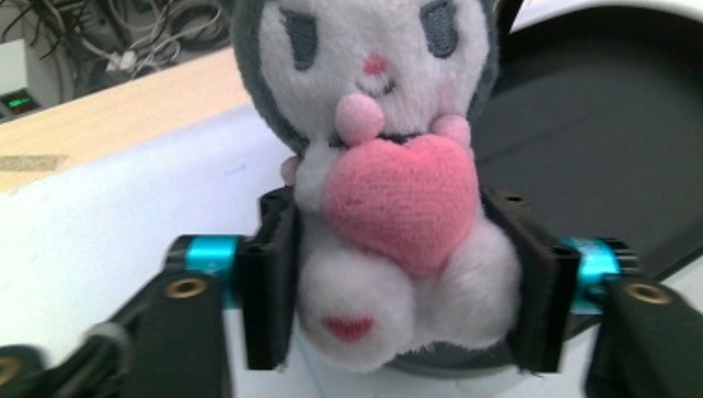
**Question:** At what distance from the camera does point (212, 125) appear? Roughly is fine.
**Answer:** 0.25 metres

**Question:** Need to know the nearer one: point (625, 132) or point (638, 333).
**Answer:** point (638, 333)

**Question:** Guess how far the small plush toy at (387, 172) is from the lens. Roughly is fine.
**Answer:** 0.06 metres

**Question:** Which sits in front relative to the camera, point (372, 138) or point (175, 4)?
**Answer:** point (372, 138)

